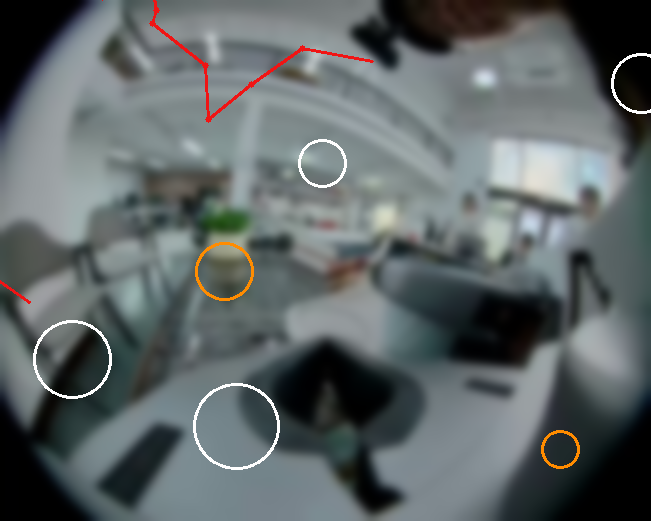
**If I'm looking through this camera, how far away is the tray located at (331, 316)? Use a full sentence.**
Measured from the camera, the tray located at (331, 316) is 0.24 m away.

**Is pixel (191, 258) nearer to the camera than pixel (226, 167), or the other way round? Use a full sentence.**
Looking at pixel (226, 167) and pixel (191, 258), the camera sits closer to pixel (191, 258).

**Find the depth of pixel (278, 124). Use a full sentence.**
Measured from the camera, pixel (278, 124) is 2.34 m away.

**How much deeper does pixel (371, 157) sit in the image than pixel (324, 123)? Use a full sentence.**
The additional distance from the camera to pixel (371, 157), beyond pixel (324, 123), is 1.40 m.

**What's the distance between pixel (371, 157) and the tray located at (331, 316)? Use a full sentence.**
From pixel (371, 157) to the tray located at (331, 316) it is 4.43 m.

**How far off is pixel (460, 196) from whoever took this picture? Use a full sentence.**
The distance between the lens and pixel (460, 196) is 3.31 m.

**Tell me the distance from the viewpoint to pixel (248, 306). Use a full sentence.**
Pixel (248, 306) lies at roughly 0.24 m from the camera.

